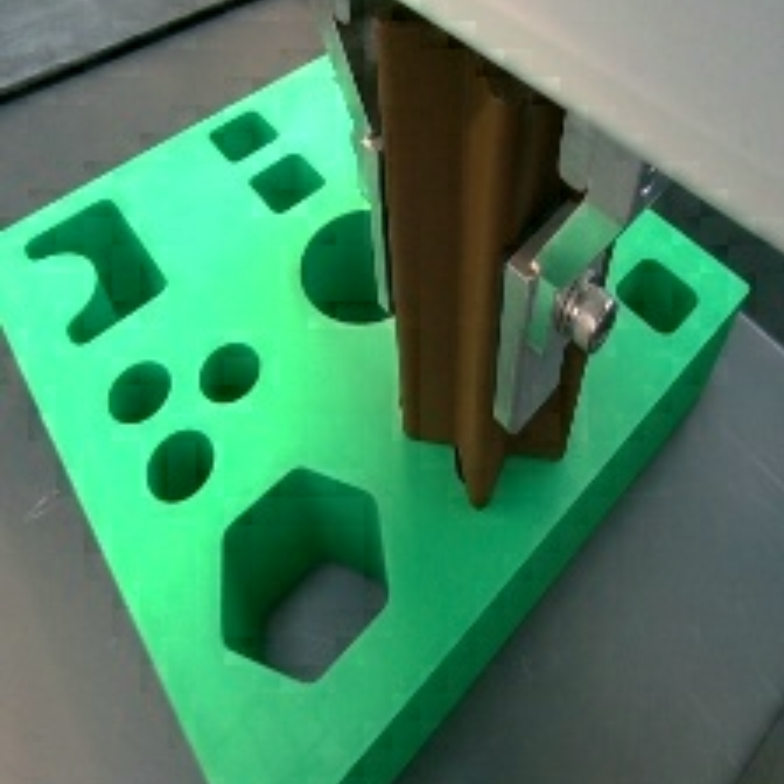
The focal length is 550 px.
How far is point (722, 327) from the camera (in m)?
0.213
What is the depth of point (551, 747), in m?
0.187
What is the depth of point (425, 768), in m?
0.184
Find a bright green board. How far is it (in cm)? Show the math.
Location: (204, 243)
Edges: (42, 212), (529, 602)
Apparent size = √((529 − 42)² + (602 − 212)²) = 624 px
True size ≈ 23.8 cm
Distance = focal length × true size ÷ apparent size = 550 × 23.8 ÷ 624 = 21.0 cm
